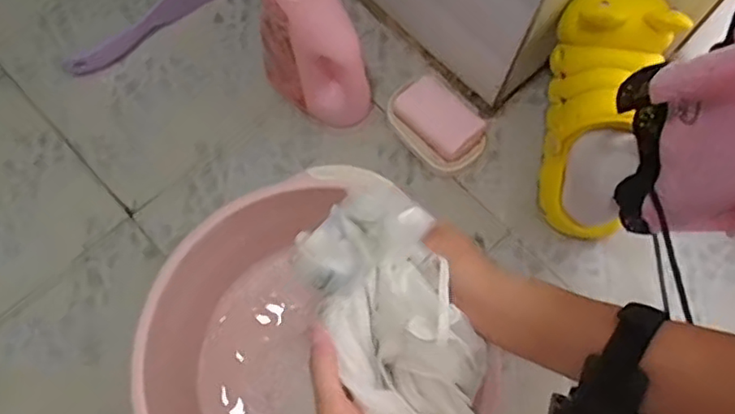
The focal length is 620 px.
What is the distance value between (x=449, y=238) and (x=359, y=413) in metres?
0.144

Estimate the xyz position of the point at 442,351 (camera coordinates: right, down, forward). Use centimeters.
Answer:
(5.0, 9.7, 41.5)

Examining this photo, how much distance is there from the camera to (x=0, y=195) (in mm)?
701

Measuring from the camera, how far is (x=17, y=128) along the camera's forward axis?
727mm

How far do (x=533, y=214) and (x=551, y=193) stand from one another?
0.173ft

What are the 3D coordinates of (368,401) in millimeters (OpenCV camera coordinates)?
(1, 128, 412)

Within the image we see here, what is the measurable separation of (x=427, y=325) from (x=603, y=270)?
34.9 centimetres

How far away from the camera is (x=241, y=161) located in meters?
0.726

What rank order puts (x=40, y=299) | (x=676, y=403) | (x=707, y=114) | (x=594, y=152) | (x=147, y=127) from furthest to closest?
(x=147, y=127), (x=40, y=299), (x=594, y=152), (x=707, y=114), (x=676, y=403)

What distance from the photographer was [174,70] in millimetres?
764

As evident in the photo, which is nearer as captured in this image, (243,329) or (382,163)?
(243,329)

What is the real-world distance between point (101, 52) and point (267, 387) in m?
0.442

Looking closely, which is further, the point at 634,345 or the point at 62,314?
the point at 62,314

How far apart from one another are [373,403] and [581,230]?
0.350m

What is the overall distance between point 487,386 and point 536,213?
205mm

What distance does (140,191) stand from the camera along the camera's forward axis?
0.708 metres

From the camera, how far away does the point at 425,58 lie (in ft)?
2.527

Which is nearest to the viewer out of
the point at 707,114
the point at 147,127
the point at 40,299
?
the point at 707,114

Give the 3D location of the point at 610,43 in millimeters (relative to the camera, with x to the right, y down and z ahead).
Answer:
(231, -156, 591)

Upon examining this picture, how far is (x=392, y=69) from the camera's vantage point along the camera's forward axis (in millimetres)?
774

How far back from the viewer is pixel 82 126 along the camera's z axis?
0.734 metres

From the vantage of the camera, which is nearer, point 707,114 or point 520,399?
point 707,114

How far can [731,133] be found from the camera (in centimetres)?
43.5
